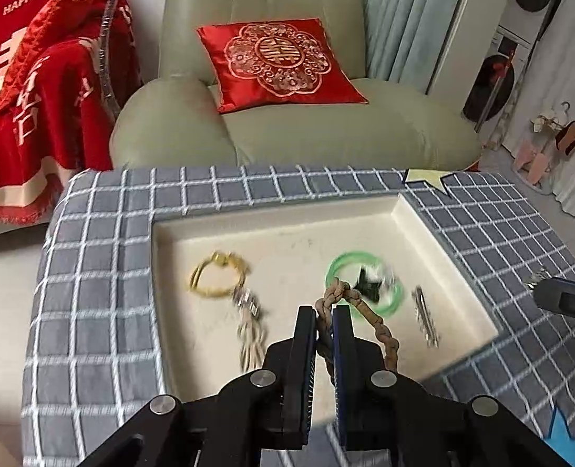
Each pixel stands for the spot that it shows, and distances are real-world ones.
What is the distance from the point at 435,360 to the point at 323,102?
73.0cm

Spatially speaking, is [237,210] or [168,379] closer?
[168,379]

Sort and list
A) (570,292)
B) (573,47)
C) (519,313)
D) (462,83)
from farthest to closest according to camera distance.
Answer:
(573,47) > (462,83) > (519,313) > (570,292)

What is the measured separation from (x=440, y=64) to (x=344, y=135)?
2.313ft

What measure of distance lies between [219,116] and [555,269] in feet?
2.519

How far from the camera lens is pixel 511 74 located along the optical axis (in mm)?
1481

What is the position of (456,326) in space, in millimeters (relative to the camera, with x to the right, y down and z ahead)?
(170, 97, 290)

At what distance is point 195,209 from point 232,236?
0.066 meters

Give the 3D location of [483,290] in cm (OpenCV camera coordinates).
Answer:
(22.9, 6.9, 32.9)

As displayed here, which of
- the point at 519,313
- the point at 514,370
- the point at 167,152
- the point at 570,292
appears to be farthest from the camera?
the point at 167,152

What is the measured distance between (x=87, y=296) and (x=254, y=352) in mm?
163

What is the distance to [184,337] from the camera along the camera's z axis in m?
0.247

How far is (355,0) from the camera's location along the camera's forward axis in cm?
103.1

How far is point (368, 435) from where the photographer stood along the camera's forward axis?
2.46 inches

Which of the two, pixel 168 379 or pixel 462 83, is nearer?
pixel 168 379

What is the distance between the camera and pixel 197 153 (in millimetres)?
564

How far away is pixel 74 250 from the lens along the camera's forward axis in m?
0.284

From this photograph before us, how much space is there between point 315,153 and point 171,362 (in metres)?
0.542

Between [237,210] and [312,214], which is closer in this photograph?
[237,210]

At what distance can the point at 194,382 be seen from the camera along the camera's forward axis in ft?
0.730

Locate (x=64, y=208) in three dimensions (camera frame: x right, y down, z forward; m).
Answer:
(-0.267, -0.028, 0.320)

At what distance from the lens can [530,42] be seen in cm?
136.7

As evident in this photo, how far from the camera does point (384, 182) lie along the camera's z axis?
454 millimetres
